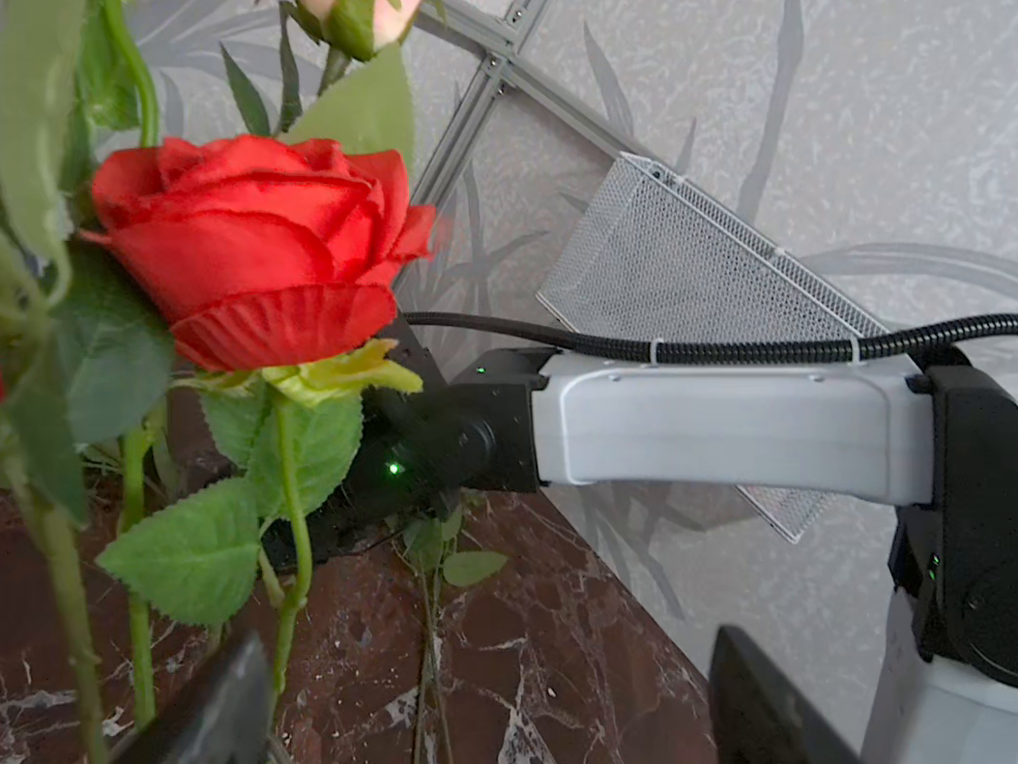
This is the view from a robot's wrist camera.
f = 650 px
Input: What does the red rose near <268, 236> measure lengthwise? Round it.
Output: 7 cm
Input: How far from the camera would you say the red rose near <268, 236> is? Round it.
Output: 14 cm
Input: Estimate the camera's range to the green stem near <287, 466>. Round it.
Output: 18 cm
